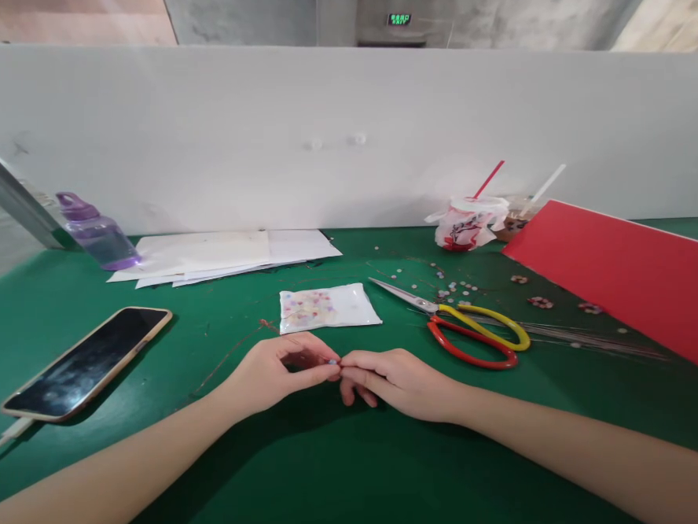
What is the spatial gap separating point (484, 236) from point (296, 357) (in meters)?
0.510

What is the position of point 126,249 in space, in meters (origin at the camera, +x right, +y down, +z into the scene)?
(-0.428, -0.031, 0.423)

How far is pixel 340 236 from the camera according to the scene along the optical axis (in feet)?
1.947

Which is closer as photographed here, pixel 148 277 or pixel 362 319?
pixel 362 319

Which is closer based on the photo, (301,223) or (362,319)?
(362,319)

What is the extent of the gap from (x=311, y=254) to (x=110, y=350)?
353 mm

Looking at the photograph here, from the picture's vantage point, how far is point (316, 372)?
225 mm

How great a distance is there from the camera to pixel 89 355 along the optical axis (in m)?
0.260

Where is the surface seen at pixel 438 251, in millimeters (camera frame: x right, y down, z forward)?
(192, -30, 560)

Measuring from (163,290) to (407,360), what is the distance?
400 millimetres

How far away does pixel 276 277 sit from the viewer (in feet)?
1.424

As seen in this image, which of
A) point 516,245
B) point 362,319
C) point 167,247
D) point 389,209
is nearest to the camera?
point 362,319

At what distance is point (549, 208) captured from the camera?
0.488 metres

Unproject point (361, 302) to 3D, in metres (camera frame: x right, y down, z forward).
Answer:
(0.016, 0.084, 0.384)

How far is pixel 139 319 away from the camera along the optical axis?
312mm

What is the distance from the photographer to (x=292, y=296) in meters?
0.386

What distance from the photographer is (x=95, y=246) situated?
0.395 m

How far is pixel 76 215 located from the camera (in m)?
0.351

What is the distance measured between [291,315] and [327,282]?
105 millimetres

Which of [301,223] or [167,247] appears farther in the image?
[301,223]

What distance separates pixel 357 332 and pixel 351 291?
9.3cm

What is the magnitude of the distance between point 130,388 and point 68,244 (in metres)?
0.516

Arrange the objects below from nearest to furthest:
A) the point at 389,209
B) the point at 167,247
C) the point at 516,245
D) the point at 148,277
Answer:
the point at 148,277 < the point at 167,247 < the point at 516,245 < the point at 389,209
